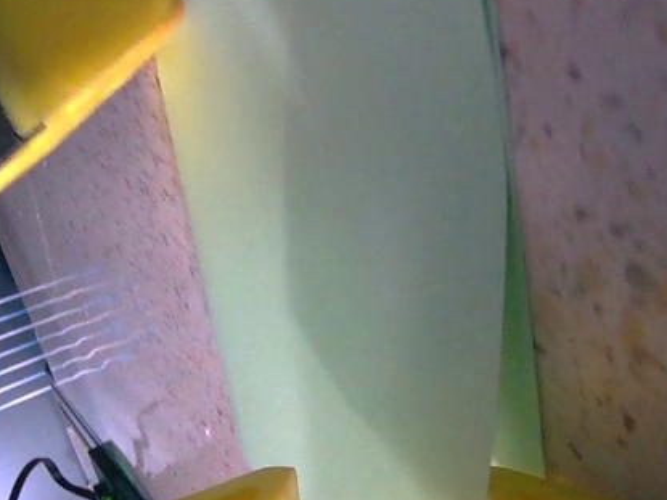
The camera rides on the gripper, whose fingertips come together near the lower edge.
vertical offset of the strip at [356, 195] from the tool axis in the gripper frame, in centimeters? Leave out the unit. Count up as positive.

3.8

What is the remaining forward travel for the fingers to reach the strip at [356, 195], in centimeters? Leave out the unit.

2.6

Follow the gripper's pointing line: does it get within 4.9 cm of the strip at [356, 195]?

yes

